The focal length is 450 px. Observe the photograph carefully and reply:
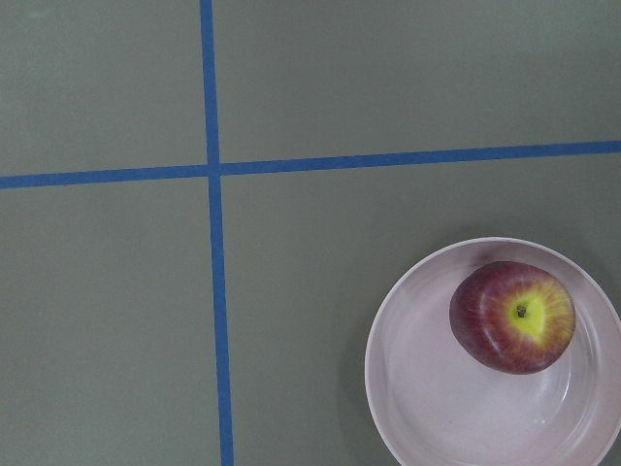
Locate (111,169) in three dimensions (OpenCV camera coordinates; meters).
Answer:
(-0.167, -0.055, 0.378)

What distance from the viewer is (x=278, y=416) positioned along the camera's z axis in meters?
0.36

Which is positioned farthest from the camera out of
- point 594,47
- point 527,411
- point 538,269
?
point 594,47

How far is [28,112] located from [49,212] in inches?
3.49

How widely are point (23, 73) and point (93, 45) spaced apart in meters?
0.07

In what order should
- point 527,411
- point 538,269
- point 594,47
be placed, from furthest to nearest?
point 594,47 → point 527,411 → point 538,269

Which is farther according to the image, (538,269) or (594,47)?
(594,47)

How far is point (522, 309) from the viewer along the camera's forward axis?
0.30 metres

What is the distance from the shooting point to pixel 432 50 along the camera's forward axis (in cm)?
38.0

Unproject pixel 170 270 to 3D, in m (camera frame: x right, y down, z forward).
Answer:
(-0.116, 0.029, 0.372)

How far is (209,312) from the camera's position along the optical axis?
0.37m

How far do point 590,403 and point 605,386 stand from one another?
0.057 feet

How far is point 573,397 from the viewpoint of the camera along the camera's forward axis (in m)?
0.35

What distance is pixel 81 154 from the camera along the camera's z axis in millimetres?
379

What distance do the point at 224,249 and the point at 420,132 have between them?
0.623ft

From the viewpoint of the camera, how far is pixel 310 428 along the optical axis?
36.3cm

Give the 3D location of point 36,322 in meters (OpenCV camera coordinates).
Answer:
(-0.227, 0.073, 0.371)

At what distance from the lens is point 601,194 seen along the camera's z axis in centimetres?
37.0

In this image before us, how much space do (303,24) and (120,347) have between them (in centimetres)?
31.0

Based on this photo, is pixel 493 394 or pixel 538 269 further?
pixel 493 394

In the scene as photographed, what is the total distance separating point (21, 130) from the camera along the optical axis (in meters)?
0.38

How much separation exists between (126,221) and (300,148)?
15.7 cm
